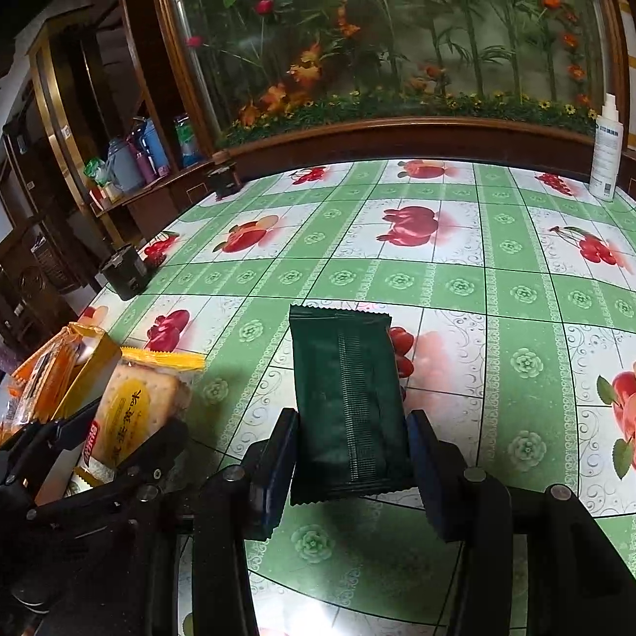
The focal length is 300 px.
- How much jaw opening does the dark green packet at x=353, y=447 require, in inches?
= 1.7
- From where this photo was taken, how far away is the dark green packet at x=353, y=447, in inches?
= 4.4
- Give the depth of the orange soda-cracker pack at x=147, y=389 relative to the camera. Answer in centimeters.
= 14.5
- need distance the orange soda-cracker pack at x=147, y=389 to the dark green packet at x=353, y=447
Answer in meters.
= 0.125
